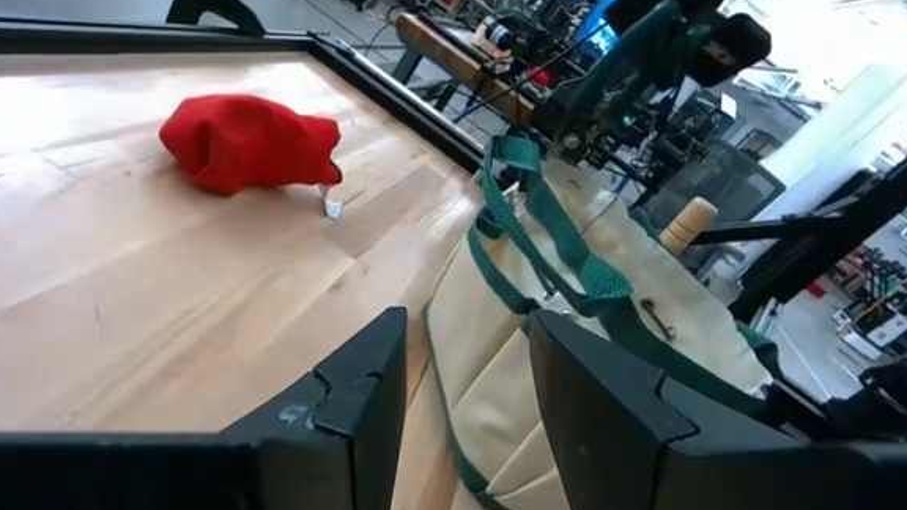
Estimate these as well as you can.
Distance the end effector must still advance to draw even with the red glove seen at (243, 144)? Roughly is fine. Tell me briefly.
26 cm more.
Compute the distance between the fingertips and the wooden handle. Roughly is fine. Tell me briefly.
Estimated at 30 cm.
left/right + up/down from the tool axis to the red glove seen at (243, 144)
Roughly is fine. Tell me briefly.
14 cm left and 1 cm up, then it's aligned.
